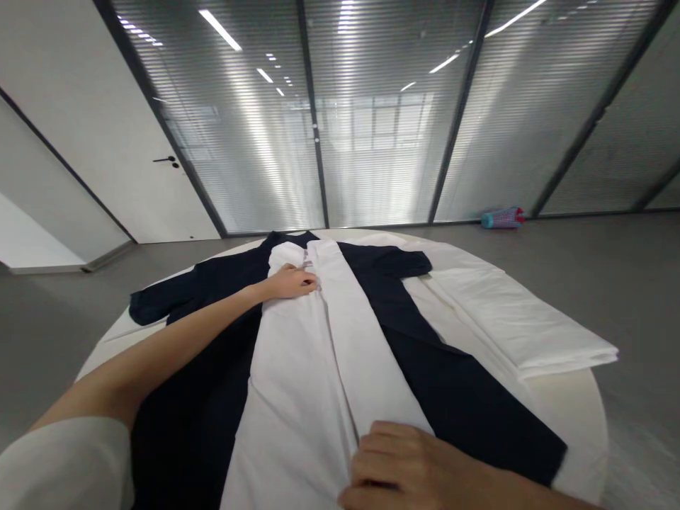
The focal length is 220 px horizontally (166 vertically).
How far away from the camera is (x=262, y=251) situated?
62.0 cm

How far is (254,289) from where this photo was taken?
1.301ft

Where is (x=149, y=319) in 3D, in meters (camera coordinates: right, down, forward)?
(-0.373, 0.166, 0.427)

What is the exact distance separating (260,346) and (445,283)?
1.151 ft

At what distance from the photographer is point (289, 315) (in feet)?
1.272

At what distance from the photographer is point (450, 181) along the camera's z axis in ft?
7.165

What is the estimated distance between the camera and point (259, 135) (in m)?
3.152

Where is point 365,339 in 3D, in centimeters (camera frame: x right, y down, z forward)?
(3.8, 16.8, 33.9)

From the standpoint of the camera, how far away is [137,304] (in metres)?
0.471

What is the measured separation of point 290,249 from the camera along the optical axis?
569mm

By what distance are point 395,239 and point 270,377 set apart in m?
0.511

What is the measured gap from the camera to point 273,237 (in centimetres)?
68.3

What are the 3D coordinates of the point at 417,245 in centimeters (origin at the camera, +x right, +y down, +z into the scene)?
(21.3, -3.5, 62.1)

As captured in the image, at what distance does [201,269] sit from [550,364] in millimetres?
690

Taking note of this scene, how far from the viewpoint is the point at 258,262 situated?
58.4cm

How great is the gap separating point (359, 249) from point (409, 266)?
147mm

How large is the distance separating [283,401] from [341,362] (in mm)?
89
